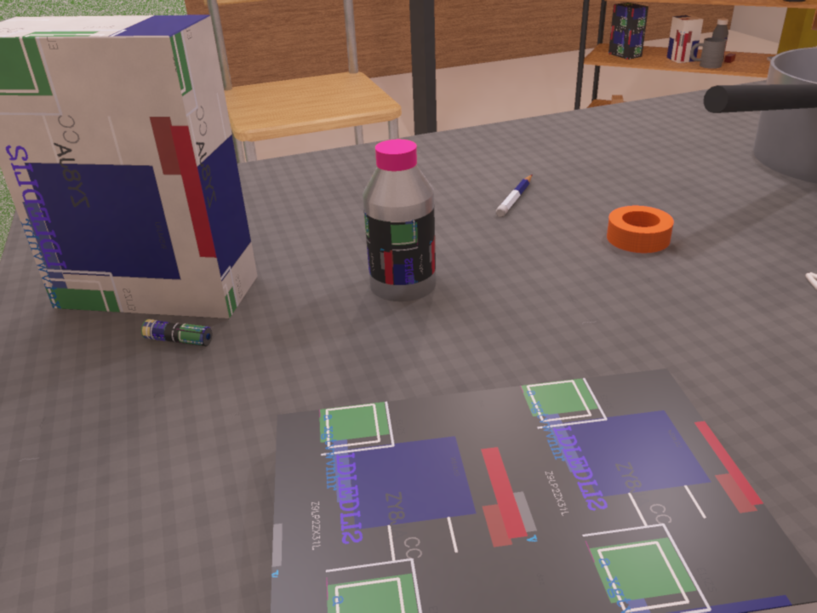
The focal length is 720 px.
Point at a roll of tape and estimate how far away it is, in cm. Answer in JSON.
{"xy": [637, 235], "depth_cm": 60.0}
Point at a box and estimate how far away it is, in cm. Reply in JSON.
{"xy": [124, 163], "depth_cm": 48.9}
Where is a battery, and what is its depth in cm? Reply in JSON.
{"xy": [176, 332], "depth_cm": 51.5}
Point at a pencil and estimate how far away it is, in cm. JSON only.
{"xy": [512, 197], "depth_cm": 69.2}
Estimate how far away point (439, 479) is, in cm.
36.7
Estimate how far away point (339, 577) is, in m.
0.320
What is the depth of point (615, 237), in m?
0.615
